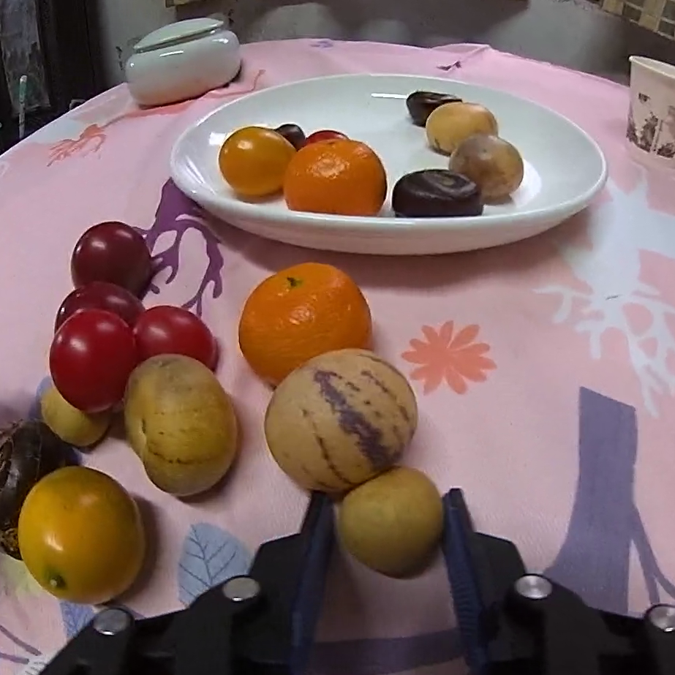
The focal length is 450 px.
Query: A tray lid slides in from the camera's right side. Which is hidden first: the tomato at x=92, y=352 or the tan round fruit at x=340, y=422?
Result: the tan round fruit
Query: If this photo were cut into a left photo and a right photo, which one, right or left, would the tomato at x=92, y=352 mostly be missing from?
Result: right
